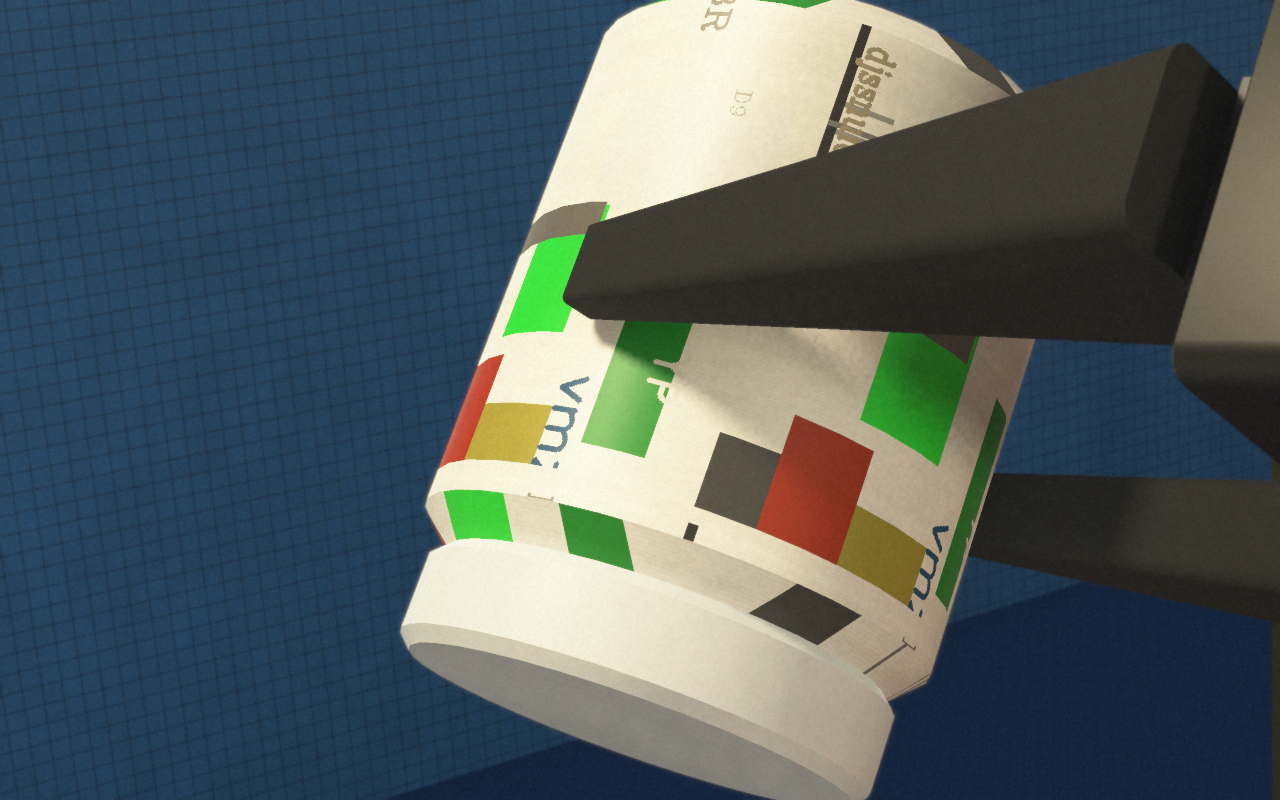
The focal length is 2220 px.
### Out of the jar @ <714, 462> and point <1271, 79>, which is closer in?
point <1271, 79>

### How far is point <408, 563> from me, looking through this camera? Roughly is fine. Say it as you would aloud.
two hundred fifty-nine centimetres

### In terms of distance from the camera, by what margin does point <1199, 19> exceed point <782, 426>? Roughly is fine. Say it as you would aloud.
two hundred eighty-three centimetres

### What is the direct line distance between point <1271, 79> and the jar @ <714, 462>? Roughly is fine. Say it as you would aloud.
ten centimetres

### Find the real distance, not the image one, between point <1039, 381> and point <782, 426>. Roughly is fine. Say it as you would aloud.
two hundred eighty-four centimetres

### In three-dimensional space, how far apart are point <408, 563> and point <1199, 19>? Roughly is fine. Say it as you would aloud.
one hundred thirty-eight centimetres

